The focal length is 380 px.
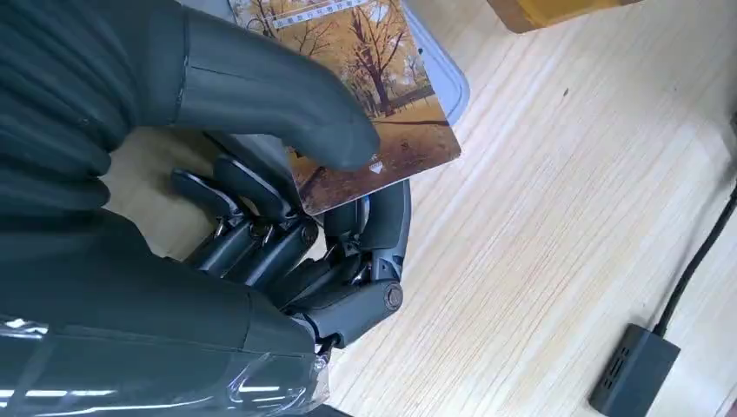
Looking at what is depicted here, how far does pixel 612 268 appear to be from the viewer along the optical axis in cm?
25.9

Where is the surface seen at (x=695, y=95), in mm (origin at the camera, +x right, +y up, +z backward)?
(220, 78, -251)

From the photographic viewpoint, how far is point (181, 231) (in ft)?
0.558

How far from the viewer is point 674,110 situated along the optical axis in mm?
246

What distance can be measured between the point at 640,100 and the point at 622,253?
0.102 m

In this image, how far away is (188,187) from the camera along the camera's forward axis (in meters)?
0.152

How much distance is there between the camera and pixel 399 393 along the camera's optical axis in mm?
220

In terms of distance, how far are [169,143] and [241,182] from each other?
1.66 inches

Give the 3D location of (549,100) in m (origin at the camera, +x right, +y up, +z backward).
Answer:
(0.101, 0.062, -0.209)

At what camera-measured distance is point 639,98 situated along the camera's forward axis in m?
0.232

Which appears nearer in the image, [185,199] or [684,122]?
[185,199]

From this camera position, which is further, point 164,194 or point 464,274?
point 464,274

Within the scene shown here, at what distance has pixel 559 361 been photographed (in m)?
0.261

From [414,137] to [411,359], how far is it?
14.5cm

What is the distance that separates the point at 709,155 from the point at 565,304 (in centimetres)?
15.5

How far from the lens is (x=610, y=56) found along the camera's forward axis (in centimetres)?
21.7

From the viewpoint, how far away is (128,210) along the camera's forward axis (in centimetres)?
16.2

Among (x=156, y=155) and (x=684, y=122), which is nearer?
(x=156, y=155)

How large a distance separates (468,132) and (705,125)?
0.195 m

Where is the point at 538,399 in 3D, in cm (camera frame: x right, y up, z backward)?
(11.9, -13.2, -26.2)

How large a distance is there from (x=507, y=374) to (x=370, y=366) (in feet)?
0.335
